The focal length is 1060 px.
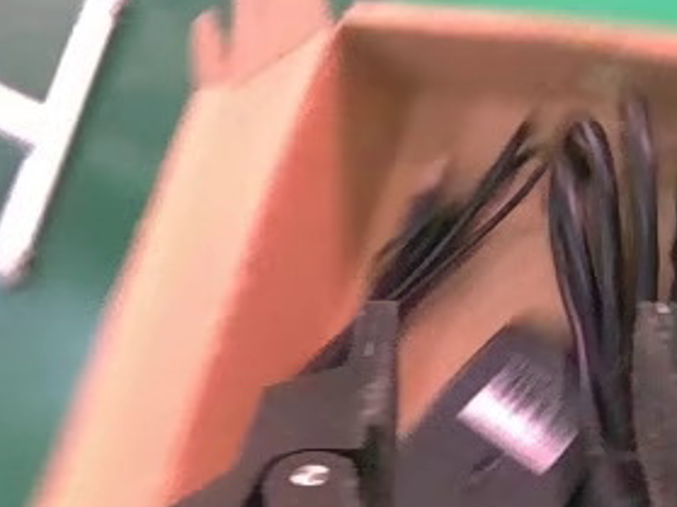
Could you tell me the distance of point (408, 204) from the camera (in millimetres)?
385

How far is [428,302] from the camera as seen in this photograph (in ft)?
1.192

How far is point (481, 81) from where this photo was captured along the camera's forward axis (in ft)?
1.187

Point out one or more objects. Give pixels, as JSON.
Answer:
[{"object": "bundled power cord", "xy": [602, 219]}, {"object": "mouse", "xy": [481, 496]}]

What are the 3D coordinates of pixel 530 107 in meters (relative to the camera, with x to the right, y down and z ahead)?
(0.066, -0.049, 0.358)

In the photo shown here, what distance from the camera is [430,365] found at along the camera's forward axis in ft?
1.163

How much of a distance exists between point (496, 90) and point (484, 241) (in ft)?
0.170

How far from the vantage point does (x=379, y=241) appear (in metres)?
0.393

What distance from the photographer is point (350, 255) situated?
1.292ft

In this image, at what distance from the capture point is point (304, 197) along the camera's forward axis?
1.262 feet

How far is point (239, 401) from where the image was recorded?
0.375 metres

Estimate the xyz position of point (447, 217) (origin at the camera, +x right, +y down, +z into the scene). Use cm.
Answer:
(3.8, -1.2, 36.4)
